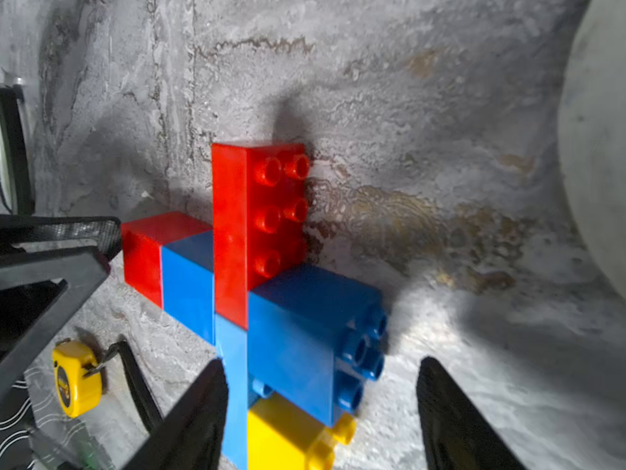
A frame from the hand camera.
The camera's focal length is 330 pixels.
the blue brick seen at (317, 319) width across:
5.1cm
viewer distance to the blue brick seen at (317, 319):
10.4cm
depth to the yellow brick seen at (291, 442):
11.8cm
